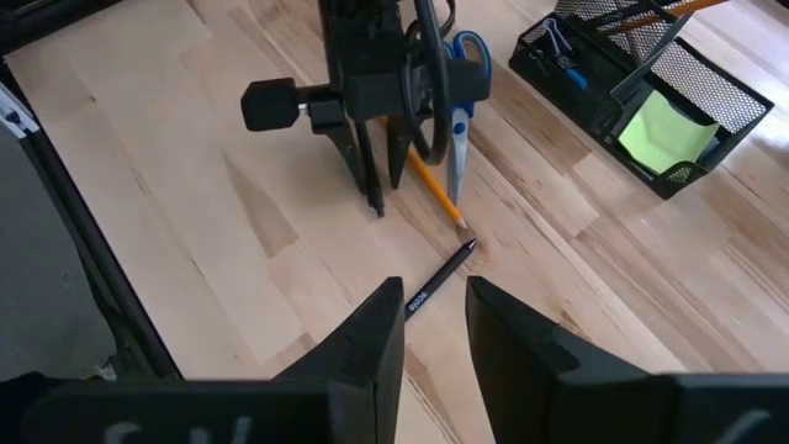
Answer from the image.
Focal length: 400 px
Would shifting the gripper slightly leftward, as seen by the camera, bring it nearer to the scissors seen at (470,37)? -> No
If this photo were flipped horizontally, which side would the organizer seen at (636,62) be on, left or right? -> Left
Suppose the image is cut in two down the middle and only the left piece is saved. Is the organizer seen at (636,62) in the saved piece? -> No
